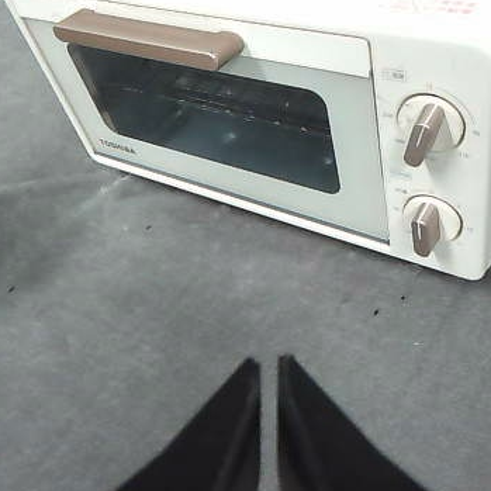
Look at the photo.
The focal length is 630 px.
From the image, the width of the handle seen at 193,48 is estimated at 2.2 cm.
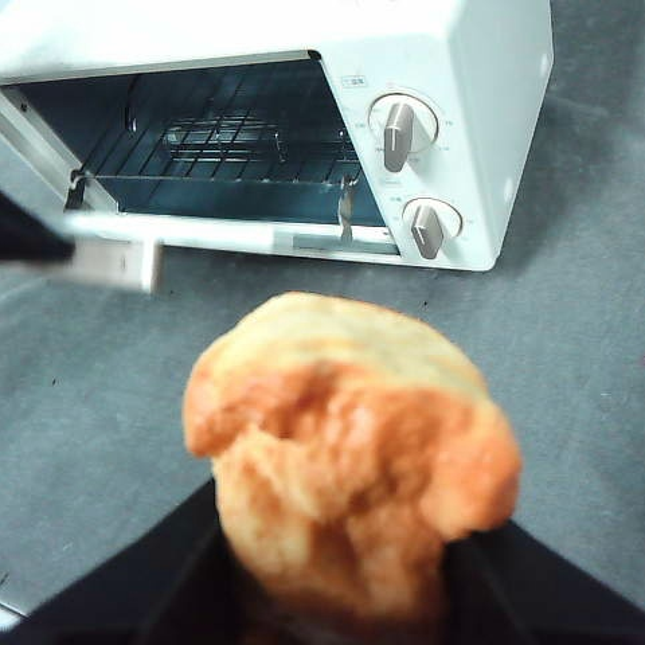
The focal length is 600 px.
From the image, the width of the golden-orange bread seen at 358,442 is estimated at 4.5 cm.
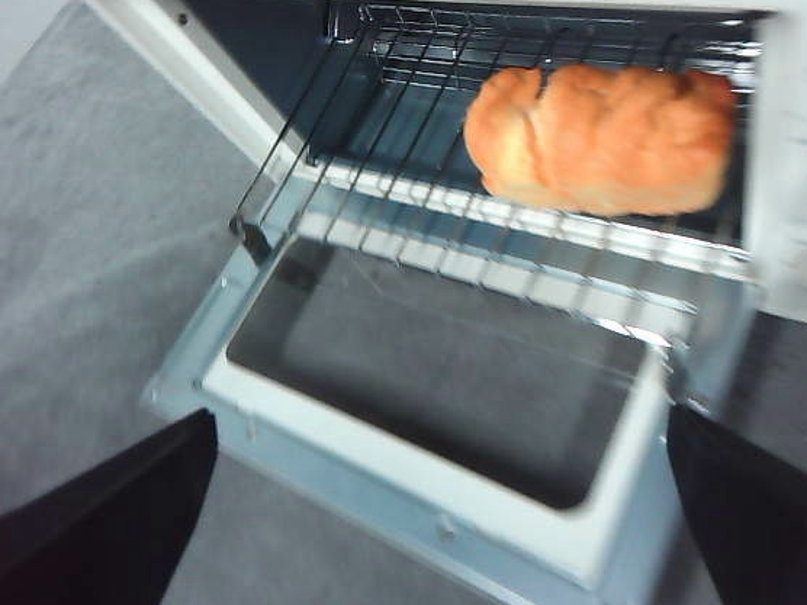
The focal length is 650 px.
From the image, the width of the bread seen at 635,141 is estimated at 5.5 cm.
